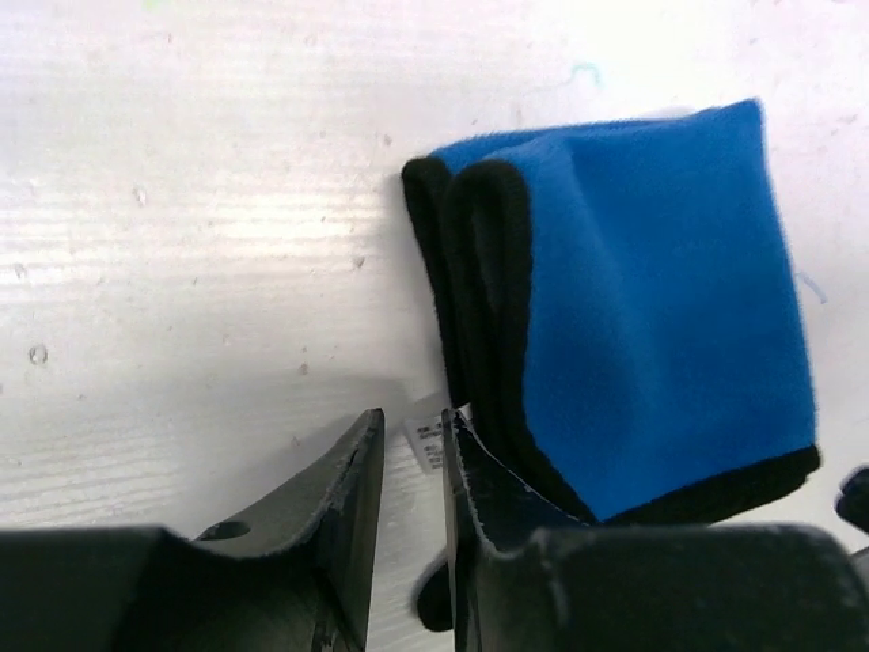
If the photo were rotated 360 degrees, which side would the small blue pen stroke at x=816, y=288 end up on, right or left?
Answer:
right
Compared with the right side of the image, does the left side show more or less of the small blue pen stroke at x=816, y=288?
Answer:
less
